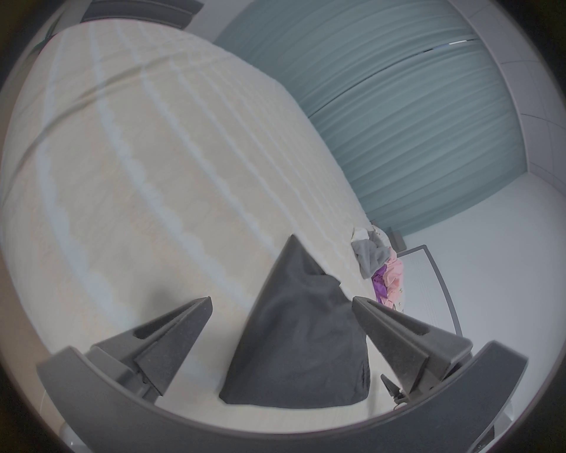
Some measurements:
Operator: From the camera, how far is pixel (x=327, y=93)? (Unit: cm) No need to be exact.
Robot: about 111 centimeters
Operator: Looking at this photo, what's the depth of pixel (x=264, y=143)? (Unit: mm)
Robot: about 296 millimeters
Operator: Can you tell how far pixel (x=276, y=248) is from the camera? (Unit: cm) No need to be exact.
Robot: about 21 centimeters
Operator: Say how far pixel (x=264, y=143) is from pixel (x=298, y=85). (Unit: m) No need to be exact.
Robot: about 1.47 meters
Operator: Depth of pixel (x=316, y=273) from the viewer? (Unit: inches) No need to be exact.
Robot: about 9 inches
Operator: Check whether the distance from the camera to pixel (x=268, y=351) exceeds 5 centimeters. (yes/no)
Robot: yes
